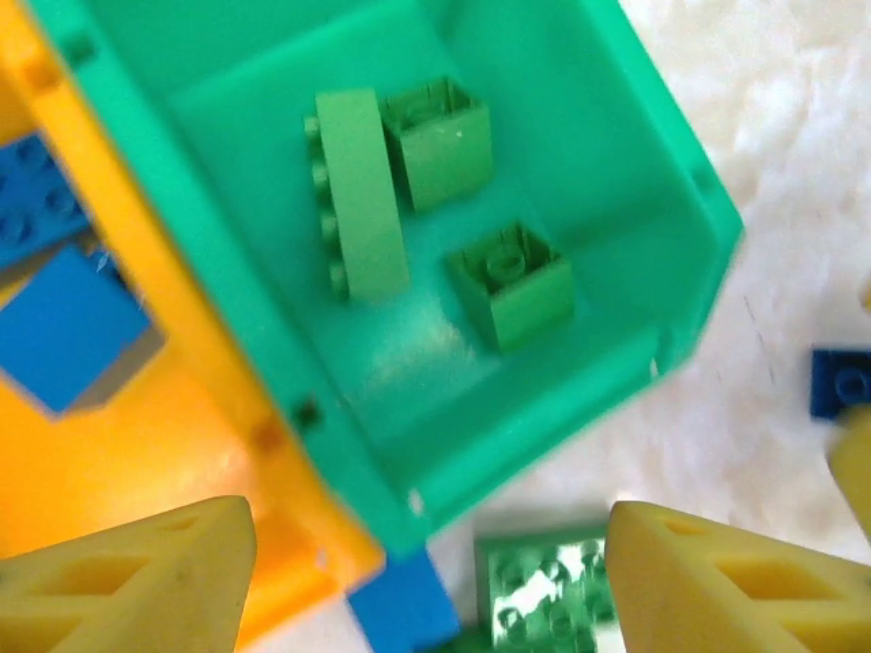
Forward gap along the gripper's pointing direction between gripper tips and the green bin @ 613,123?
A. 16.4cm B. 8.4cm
B.
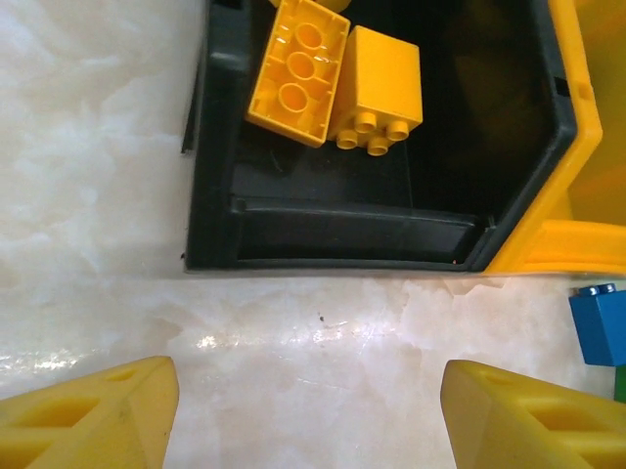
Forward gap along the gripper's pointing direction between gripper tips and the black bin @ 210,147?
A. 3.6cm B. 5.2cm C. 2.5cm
C.
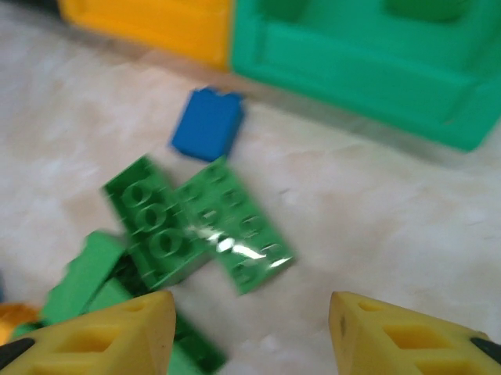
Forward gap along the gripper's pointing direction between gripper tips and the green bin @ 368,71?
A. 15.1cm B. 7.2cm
B.
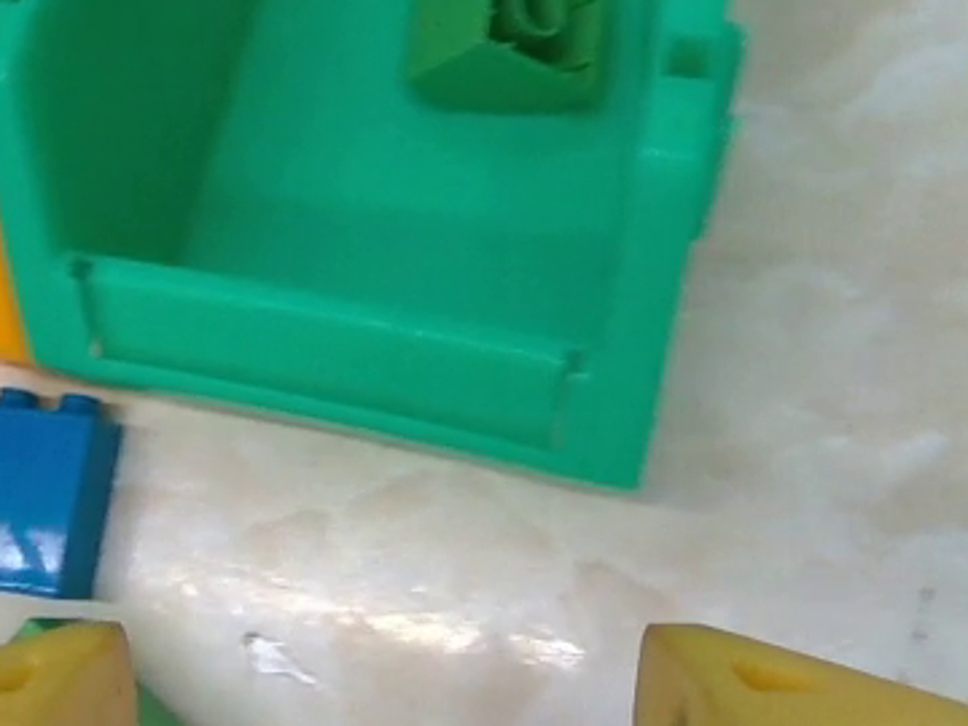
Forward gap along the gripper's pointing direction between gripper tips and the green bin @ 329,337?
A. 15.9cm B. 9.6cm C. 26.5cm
B.
